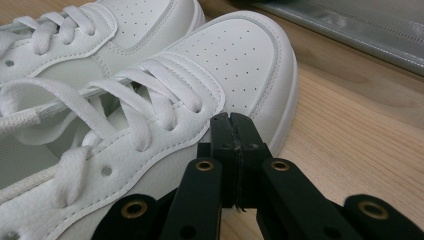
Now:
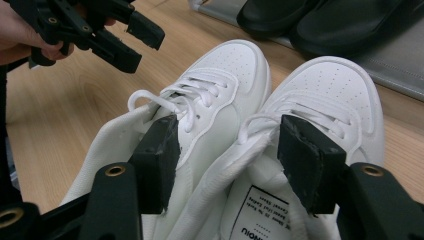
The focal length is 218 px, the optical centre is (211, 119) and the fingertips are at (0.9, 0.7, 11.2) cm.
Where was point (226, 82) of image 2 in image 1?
[95, 28]
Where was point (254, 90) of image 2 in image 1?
[144, 47]
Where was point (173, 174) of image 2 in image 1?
out of view
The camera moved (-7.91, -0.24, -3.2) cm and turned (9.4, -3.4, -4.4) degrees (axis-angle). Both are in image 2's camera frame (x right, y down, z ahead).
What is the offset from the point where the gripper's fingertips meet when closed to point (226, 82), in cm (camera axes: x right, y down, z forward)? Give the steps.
Same point in image 1: (95, 28)
Lens distortion: small
With the camera's turn undone = (95, 28) rotated by (-9.4, 3.4, 4.4) degrees = (122, 62)
Disparity in x = 122 − 226 = -104 px
Pixels from centre = 122 − 211 = -89 px
Depth = (focal length × move right − pixels from centre × move ahead) ÷ disparity = (218 × (-7.91) − (-89) × (-3.2)) ÷ (-104) = (-1724.38 − 284.8) ÷ (-104) = -2009.18 ÷ (-104) = 19.3 cm
Right of the camera = (x − centre x) × depth ÷ focal length = (226 − 211) × 19.3 ÷ 218 = 1.3 cm
Down from the camera = (y − centre y) × depth ÷ focal length = (82 − 119) × 19.3 ÷ 218 = -3.3 cm
From the fingertips = (right, down, depth) − fingertips = (1.3, -3.3, 19.3) − (0.9, 0.7, 11.2) = (0.4, -4.0, 8.1) cm
If I closed now, would that point be between the fingertips? no
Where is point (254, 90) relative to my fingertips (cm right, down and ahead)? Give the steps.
Same point in image 1: (144, 47)
Lens distortion: small
With the camera's turn undone = (144, 47) rotated by (-9.4, 3.4, 4.4) degrees = (164, 82)
Disparity in x = 164 − 254 = -90 px
Pixels from centre = 164 − 211 = -47 px
Depth = (focal length × move right − pixels from centre × move ahead) ÷ disparity = (218 × (-7.91) − (-47) × (-3.2)) ÷ (-90) = (-1724.38 − 150.4) ÷ (-90) = -1874.78 ÷ (-90) = 20.8 cm
Right of the camera = (x − centre x) × depth ÷ focal length = (254 − 211) × 20.8 ÷ 218 = 4.1 cm
Down from the camera = (y − centre y) × depth ÷ focal length = (90 − 119) × 20.8 ÷ 218 = -2.8 cm
From the fingertips = (right, down, depth) − fingertips = (4.1, -2.8, 20.8) − (0.9, 0.7, 11.2) = (3.2, -3.5, 9.6) cm
If I closed now, would that point be between the fingertips? no
